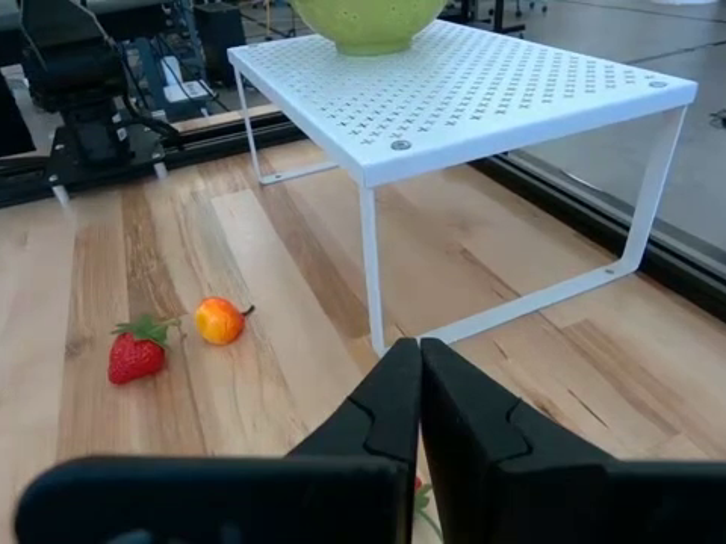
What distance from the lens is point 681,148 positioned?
2.63 metres

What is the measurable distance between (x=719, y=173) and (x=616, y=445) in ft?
9.04

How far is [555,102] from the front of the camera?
278 millimetres

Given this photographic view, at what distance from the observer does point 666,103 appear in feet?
0.93

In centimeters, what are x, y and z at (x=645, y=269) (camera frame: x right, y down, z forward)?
(21.4, -0.2, 36.3)

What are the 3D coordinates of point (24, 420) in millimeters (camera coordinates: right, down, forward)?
(-202, 89, 296)

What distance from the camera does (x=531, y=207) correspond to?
1.499 feet

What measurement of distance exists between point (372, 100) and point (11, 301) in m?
0.33

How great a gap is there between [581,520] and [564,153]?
9.323 ft

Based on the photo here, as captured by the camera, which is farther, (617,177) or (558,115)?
(617,177)

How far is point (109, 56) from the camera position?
0.50m

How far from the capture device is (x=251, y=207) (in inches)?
19.60

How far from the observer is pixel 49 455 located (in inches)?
10.81

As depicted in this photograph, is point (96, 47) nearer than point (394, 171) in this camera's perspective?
No

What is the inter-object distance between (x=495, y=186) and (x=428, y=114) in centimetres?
24.1

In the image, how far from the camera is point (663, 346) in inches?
11.95

